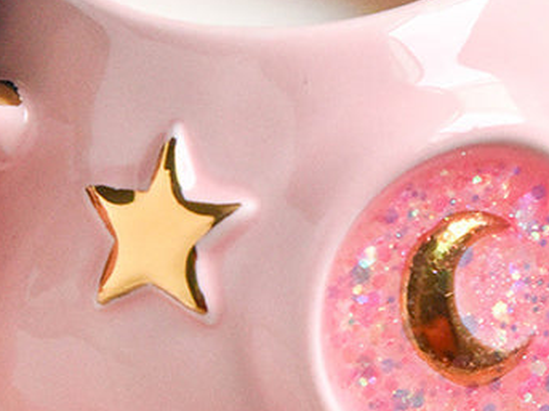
(1) How much is the width of the small gold star at (156, 235)? In metres, please. Reply in plain English.
Solution: The width across the small gold star at (156, 235) works out to 0.021 meters.
(2) Give me the range from the camera to the small gold star at (156, 235). In metres, please. Reply in plain English.
Solution: The z-distance from the camera to the small gold star at (156, 235) is 0.369 meters.
(3) How far off is the pink ceramic mug at (277, 221) from whoever took this picture? In metres, please. Reply in plain English.
Solution: Relative to the camera, the pink ceramic mug at (277, 221) sits at a depth of 0.369 meters.
